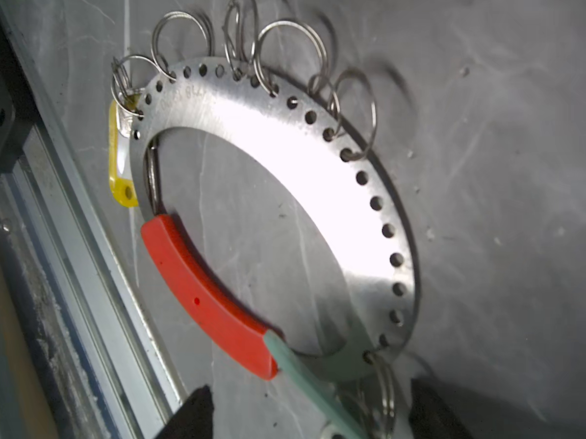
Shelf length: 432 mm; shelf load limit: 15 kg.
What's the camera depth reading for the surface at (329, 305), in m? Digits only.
0.109
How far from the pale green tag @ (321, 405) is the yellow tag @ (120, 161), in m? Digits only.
0.130
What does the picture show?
A curved metal key holder with a row of holes, several wire rings, a red section and coloured tags lies on a grey surface.
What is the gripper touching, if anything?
Apparently the pale green tag
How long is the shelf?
The shelf is 432 mm long.
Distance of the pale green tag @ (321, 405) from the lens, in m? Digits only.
0.102
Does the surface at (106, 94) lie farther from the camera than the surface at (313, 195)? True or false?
True.
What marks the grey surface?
Pale scratches and specks
